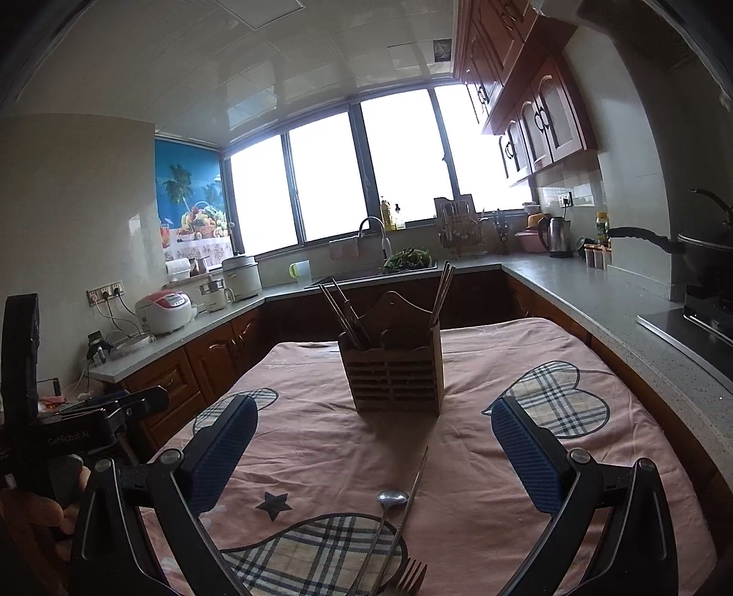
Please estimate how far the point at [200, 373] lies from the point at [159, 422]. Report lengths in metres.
0.34 m
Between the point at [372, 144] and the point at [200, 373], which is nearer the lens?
the point at [200, 373]
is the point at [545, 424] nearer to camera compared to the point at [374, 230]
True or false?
true
